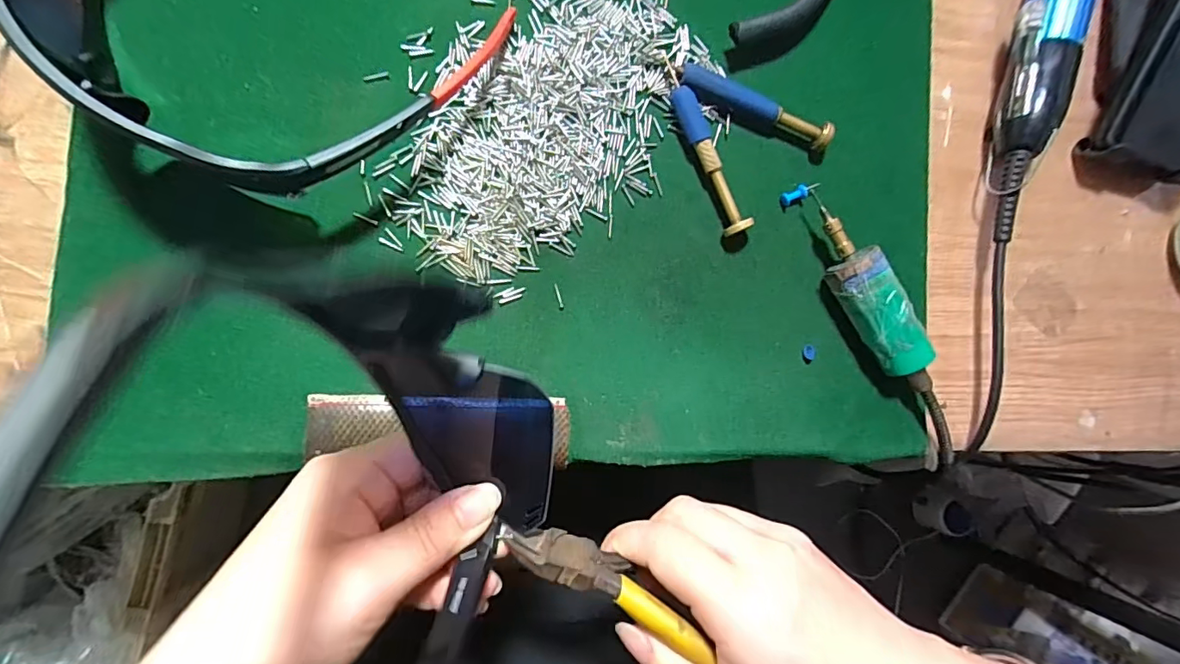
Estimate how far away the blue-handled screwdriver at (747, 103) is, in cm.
27.1
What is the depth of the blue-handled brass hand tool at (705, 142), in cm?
26.6
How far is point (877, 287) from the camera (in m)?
0.26
